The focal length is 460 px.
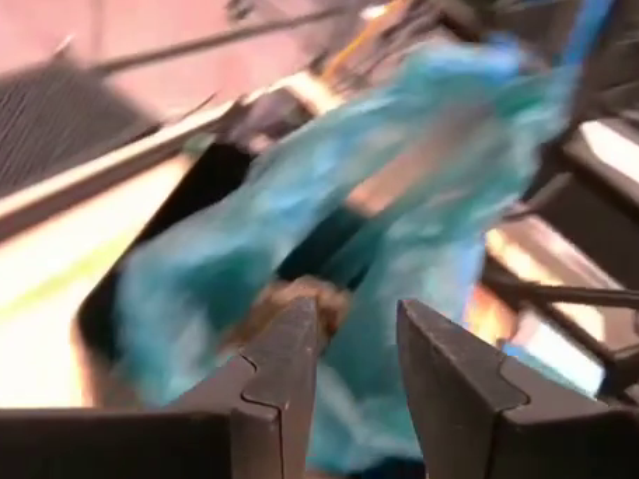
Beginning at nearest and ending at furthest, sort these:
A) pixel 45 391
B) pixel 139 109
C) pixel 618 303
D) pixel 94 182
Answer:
pixel 45 391 < pixel 94 182 < pixel 618 303 < pixel 139 109

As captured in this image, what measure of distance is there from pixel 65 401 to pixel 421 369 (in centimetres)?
39.2

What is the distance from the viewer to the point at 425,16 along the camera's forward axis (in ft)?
3.391

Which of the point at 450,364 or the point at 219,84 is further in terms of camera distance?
the point at 219,84

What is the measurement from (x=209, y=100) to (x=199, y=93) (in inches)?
2.52

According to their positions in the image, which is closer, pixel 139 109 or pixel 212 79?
pixel 139 109

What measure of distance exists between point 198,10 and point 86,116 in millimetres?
2224

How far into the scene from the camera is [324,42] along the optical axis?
11.120ft

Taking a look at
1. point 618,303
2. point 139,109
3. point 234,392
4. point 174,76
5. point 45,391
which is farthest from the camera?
point 174,76

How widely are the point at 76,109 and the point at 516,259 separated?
0.887 meters

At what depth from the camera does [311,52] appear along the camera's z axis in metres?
3.194

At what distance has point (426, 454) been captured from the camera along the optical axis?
0.283 ft

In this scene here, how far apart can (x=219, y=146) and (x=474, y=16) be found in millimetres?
871

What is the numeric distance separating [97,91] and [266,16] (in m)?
2.556

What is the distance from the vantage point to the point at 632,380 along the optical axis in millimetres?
732

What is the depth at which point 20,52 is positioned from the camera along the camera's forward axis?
5.970 ft

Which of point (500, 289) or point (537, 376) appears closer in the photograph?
point (537, 376)

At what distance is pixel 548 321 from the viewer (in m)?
0.746

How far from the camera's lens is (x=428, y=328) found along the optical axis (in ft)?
0.286

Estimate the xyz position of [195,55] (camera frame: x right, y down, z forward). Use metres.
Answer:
(-0.682, -1.014, 2.497)

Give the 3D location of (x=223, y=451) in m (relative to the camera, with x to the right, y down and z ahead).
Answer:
(-0.007, 0.017, 0.035)

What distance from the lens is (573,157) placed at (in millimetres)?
1063

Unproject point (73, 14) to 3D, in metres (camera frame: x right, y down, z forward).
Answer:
(-1.163, -1.064, 2.136)
